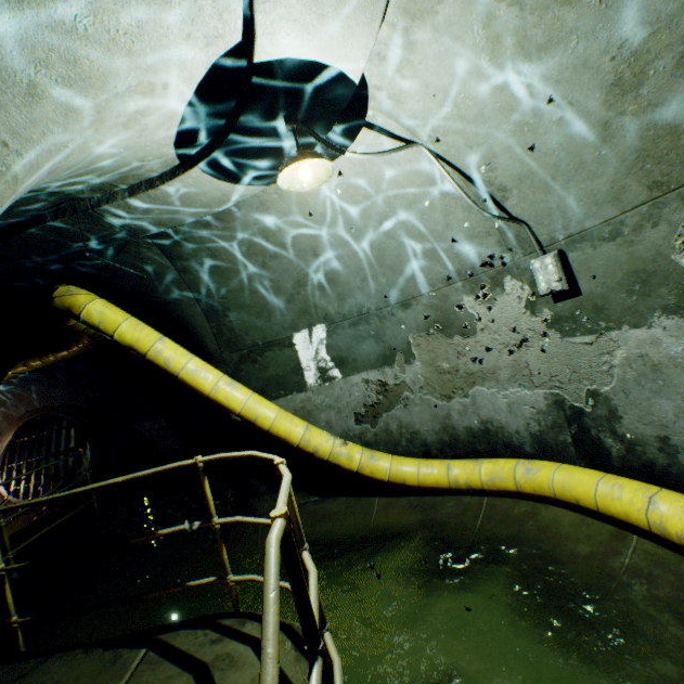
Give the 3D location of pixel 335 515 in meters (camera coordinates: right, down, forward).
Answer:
(-0.10, 2.71, 5.41)

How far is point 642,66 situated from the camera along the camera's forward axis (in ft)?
7.07

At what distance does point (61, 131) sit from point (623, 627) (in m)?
5.01

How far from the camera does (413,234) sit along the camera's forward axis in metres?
4.49

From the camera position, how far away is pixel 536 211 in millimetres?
3413

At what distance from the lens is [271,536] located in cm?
112

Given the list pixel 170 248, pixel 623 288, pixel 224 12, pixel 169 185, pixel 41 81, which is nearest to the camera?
pixel 41 81

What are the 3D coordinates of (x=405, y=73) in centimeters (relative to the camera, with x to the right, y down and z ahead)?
(51, -214, 276)

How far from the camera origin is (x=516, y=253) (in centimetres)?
383

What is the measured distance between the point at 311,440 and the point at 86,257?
12.8 ft

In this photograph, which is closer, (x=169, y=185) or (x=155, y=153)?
(x=155, y=153)

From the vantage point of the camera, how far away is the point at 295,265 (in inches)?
206

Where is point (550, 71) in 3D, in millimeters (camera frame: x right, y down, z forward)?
(1472, -1917, 2455)

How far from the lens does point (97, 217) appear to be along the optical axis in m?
3.57

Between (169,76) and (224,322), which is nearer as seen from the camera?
(169,76)

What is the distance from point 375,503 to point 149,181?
5.09 metres

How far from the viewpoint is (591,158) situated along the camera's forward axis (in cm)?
277

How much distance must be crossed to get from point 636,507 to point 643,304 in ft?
5.83

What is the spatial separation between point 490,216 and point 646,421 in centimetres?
241

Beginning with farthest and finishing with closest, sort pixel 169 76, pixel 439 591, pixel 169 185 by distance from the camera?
pixel 439 591 → pixel 169 185 → pixel 169 76

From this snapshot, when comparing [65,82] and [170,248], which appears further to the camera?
[170,248]

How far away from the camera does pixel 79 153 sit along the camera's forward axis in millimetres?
2197

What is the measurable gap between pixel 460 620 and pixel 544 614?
76 centimetres
